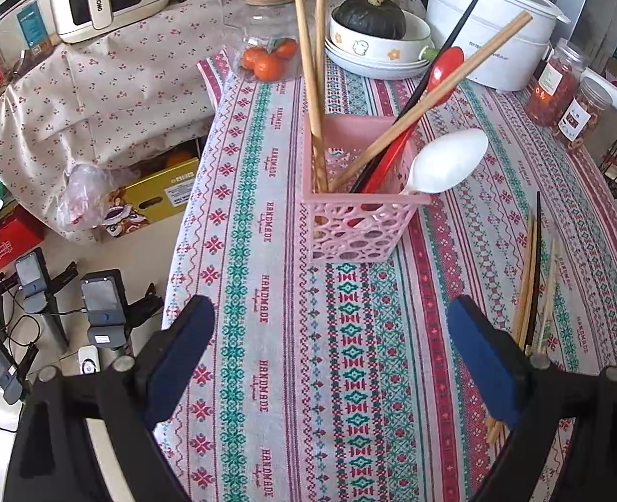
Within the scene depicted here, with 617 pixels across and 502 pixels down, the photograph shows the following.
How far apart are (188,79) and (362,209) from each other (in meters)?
0.472

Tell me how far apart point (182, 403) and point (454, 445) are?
210 millimetres

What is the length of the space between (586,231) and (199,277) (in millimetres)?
443

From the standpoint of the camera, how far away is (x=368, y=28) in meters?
0.312

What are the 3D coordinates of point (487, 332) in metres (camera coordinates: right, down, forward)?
(0.055, 0.027, 0.082)

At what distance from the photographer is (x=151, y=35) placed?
0.369m

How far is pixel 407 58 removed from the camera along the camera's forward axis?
33.0 cm

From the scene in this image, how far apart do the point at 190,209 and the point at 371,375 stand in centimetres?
22.3

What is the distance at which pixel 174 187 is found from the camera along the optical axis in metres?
0.577

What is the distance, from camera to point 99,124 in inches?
16.31

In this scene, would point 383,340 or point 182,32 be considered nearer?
point 383,340

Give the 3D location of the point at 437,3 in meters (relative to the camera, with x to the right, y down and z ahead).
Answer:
(0.193, -0.374, 0.320)

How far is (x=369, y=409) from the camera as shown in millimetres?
202

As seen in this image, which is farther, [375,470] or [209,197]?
[209,197]

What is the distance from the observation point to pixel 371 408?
0.665 feet

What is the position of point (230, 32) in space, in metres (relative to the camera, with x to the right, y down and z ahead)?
(-0.107, -0.274, 0.308)

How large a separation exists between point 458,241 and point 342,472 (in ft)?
0.741

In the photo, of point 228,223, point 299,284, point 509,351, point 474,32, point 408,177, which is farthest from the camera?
point 474,32

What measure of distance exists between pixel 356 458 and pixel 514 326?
174 mm

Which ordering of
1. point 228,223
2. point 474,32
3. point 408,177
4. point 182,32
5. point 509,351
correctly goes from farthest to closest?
1. point 182,32
2. point 474,32
3. point 228,223
4. point 408,177
5. point 509,351

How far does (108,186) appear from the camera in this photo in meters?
0.454

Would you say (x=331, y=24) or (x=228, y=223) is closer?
(x=228, y=223)

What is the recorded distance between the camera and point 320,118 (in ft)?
0.616
